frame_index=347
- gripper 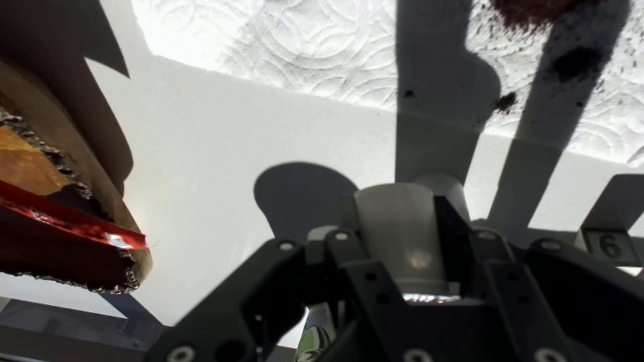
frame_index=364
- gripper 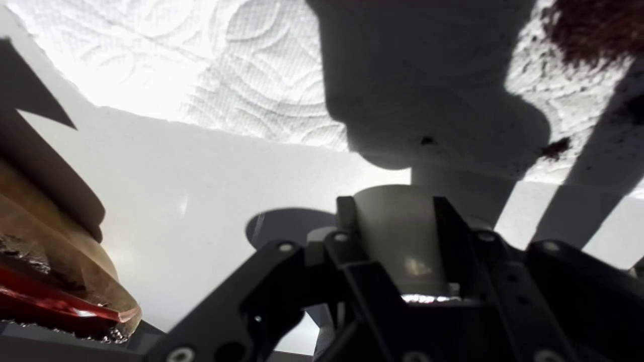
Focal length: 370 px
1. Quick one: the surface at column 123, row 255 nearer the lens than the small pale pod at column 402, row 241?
No
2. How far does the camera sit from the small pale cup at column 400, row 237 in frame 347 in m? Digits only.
0.142
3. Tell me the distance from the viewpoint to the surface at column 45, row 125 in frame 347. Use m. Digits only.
0.193
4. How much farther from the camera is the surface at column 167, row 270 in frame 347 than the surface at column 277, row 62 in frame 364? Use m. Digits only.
0.292
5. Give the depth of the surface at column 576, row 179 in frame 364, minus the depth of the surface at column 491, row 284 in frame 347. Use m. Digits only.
0.067
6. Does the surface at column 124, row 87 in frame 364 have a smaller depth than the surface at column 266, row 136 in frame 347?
Yes
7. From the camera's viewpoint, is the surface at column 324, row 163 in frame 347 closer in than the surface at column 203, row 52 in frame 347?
No
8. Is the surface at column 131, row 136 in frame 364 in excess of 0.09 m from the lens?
Yes
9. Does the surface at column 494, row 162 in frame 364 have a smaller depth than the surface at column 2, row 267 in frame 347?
Yes
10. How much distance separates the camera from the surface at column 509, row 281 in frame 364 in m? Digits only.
0.096
